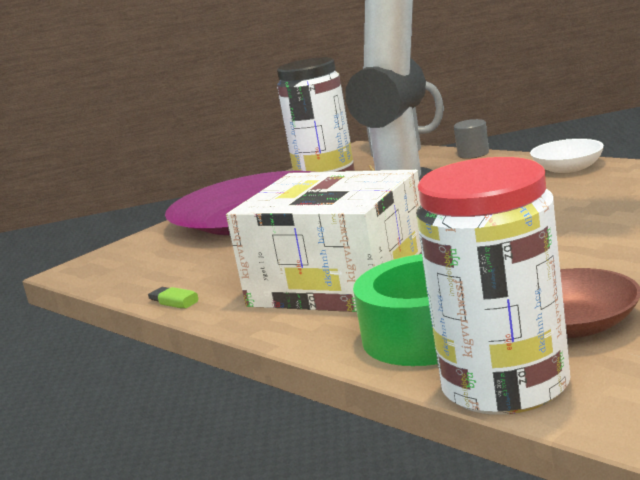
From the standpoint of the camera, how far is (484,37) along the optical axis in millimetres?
4561

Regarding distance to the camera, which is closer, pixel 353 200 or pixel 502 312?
pixel 502 312

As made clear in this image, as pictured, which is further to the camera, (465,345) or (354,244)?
(354,244)

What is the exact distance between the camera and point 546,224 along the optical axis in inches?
23.97

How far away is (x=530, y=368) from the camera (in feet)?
2.053

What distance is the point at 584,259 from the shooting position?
0.864 meters

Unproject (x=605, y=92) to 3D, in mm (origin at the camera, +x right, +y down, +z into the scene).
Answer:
(1374, -710, 4712)

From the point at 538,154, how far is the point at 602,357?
48.5 centimetres

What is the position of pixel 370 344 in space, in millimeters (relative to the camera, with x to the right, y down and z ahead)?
(39, 80, 750)

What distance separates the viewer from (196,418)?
8.323ft

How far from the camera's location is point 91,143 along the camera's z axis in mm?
4498

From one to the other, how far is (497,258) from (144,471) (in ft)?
6.200

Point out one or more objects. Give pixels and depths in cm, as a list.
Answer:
- plug (174, 297): 91.7 cm
- cylinder (471, 138): 122.0 cm

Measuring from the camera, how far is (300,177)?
936 mm

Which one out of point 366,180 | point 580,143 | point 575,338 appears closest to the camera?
point 575,338

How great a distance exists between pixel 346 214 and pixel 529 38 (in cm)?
400.7

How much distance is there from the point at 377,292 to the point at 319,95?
46.0cm

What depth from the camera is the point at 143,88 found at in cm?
444.9
